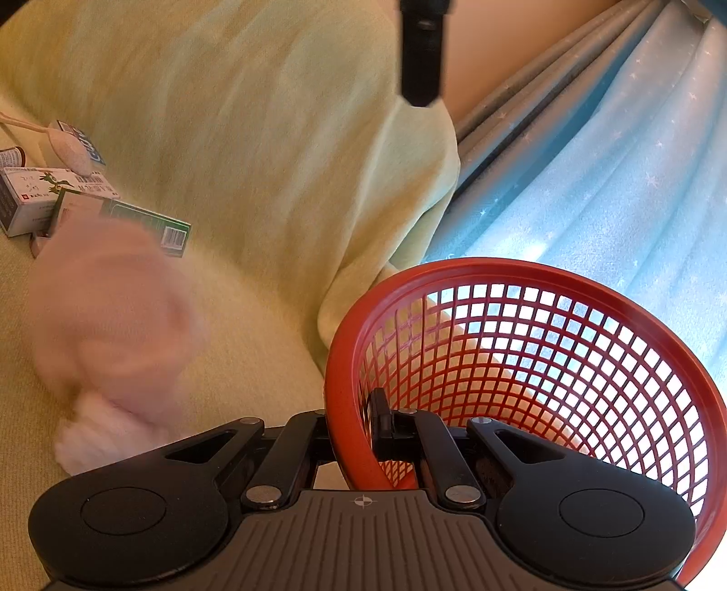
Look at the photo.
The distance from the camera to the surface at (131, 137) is 30.2 cm.
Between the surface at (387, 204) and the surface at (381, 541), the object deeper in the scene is the surface at (387, 204).
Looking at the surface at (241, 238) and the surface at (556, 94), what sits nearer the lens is the surface at (241, 238).
